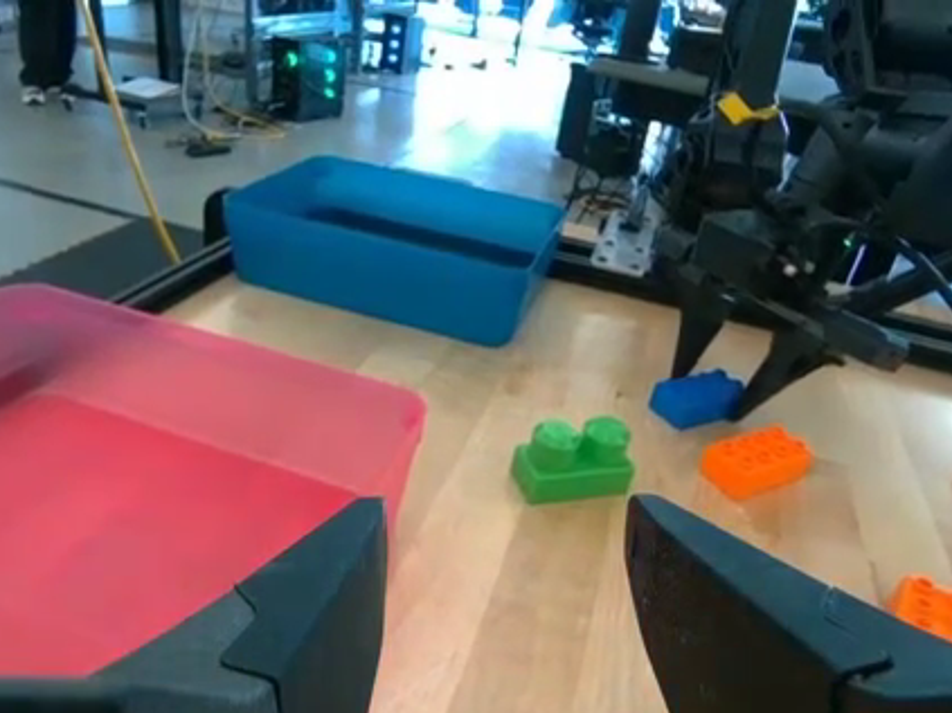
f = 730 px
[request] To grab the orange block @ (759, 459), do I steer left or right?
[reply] right
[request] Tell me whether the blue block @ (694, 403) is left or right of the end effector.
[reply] right
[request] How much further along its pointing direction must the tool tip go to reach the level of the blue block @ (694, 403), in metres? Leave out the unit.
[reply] 0.369
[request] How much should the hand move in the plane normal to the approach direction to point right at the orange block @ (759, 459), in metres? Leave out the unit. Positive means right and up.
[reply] 0.186, -0.122
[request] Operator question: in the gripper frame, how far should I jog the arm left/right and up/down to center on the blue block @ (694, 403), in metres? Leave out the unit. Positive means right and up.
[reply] 0.165, -0.107
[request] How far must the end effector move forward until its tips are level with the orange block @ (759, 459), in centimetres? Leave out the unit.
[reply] 30.8
